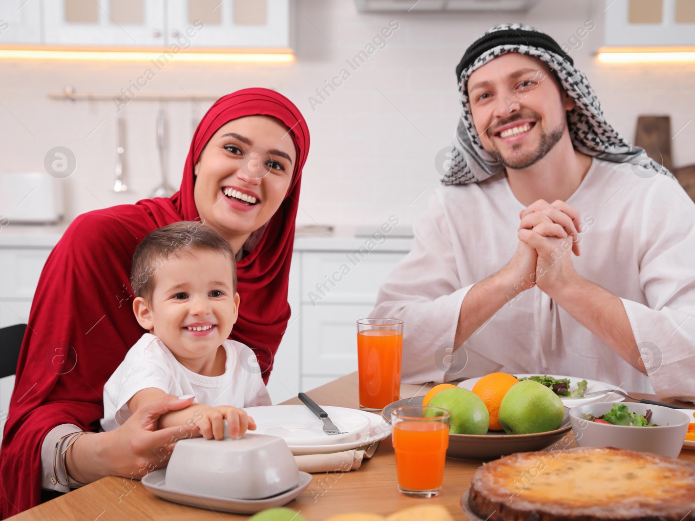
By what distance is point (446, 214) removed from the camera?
5.49 ft

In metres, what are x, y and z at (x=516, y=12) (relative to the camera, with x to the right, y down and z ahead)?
(0.81, -1.19, 3.04)

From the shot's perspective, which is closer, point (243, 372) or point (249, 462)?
point (249, 462)

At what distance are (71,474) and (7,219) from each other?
247 centimetres

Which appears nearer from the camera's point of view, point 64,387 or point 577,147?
point 64,387

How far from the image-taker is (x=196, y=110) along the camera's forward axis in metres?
3.19

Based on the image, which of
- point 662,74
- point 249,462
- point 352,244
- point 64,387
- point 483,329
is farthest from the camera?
point 662,74

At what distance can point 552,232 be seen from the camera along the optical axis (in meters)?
1.30

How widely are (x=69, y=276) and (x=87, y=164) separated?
2267 mm

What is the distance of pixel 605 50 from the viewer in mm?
2913

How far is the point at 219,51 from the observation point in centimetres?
301

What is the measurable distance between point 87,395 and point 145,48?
7.39ft

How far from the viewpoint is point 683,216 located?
1.46 m

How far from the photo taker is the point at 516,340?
1.58 metres

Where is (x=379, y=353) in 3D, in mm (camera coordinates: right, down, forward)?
(55, 158, 1077)

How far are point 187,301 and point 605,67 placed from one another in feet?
8.90

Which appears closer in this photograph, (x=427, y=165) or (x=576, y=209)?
(x=576, y=209)

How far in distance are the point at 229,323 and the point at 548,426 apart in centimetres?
53

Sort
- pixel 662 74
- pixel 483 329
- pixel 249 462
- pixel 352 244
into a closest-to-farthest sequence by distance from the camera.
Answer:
1. pixel 249 462
2. pixel 483 329
3. pixel 352 244
4. pixel 662 74

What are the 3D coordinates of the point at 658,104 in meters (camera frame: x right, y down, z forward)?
(1.51, -0.76, 3.07)

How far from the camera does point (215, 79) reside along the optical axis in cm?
318

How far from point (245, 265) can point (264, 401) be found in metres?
0.33

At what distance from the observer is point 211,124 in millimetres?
1351
